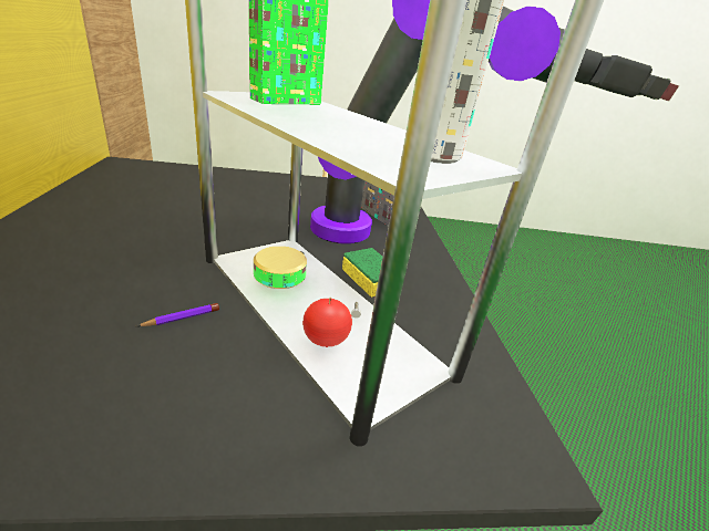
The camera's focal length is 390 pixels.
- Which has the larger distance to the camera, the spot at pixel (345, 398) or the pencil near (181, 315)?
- the pencil near (181, 315)
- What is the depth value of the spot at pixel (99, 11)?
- around 1991 mm
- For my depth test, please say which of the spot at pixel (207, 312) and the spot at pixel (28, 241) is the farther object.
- the spot at pixel (28, 241)
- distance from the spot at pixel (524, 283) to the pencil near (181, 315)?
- around 2498 mm
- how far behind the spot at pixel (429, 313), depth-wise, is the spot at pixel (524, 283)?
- around 1993 mm
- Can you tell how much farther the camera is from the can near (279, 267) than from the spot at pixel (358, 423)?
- around 214 mm
